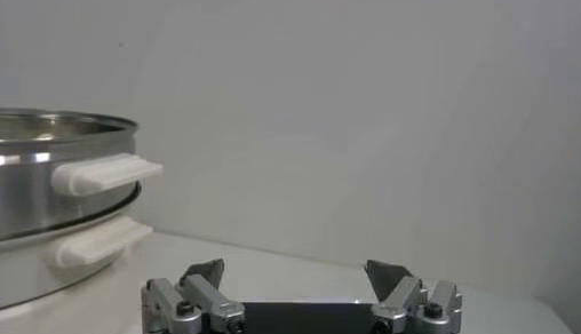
Estimate how far from the lens the surface at (238,148) is. Give it in mm. Leave out the unit. Answer: 617
In this picture, how far from the camera is the surface at (73,174) in mm? Leave out the unit. Answer: 280
Quick one: depth of the surface at (371,26) in mm? Leave out the unit. Answer: 539
Under 1500 mm from the camera, the surface at (153,82)? True or false? Answer: true
